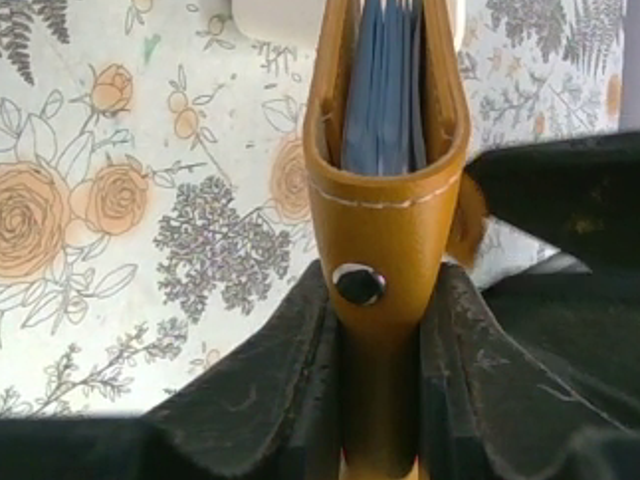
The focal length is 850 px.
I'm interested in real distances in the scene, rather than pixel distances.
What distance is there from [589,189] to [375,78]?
0.069 metres

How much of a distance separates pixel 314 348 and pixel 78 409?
240 mm

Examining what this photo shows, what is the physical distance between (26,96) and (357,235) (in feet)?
0.685

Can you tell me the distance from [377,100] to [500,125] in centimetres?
47.5

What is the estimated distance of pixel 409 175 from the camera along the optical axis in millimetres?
99

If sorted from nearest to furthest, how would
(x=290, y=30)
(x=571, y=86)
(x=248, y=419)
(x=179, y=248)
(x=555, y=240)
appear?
(x=248, y=419) → (x=555, y=240) → (x=290, y=30) → (x=179, y=248) → (x=571, y=86)

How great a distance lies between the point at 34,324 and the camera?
29.9cm

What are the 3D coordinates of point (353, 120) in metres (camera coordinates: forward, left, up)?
(0.111, -0.005, 0.016)

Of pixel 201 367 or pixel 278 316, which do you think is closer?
pixel 278 316

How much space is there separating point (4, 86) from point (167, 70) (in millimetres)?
68

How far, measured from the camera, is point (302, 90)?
394 millimetres

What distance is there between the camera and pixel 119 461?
0.037 metres

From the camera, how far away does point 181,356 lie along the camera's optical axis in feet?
1.174

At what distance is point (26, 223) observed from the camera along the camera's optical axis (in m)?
0.289

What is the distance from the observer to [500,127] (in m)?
0.571

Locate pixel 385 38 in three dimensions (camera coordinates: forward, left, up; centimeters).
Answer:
(12.3, -1.0, 3.0)

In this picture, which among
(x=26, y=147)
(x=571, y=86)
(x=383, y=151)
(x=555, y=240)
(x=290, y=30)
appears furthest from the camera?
(x=571, y=86)

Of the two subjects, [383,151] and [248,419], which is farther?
[383,151]

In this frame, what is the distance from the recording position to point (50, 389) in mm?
309

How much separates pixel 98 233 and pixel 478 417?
25.3cm

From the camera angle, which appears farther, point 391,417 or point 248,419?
point 391,417

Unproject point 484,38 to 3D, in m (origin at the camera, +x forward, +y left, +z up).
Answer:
(0.534, -0.107, 0.130)

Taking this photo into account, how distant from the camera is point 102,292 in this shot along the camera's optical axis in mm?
320
